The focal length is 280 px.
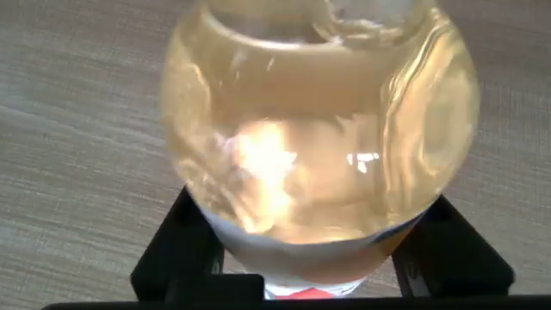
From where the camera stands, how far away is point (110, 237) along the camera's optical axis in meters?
0.18

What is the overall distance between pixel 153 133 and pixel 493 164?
0.794ft

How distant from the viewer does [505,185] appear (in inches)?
7.84

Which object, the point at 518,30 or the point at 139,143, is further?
the point at 518,30

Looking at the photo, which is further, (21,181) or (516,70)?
(516,70)

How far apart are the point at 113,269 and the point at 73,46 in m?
0.16

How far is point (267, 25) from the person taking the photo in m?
0.22

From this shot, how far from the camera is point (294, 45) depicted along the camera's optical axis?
21.4 centimetres

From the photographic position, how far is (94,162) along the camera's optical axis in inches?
7.34

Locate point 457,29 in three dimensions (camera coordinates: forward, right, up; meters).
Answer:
(0.229, 0.147, 0.099)

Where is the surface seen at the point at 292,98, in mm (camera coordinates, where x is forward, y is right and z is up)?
(201, 11, 38)

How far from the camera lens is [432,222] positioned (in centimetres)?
7.9

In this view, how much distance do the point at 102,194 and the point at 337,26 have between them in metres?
0.20

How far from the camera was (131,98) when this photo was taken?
0.653 ft

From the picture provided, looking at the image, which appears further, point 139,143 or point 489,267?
point 139,143

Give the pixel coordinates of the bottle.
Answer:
(318,120)

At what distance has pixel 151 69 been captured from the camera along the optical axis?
20.6 centimetres

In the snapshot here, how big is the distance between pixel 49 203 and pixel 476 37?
0.34m
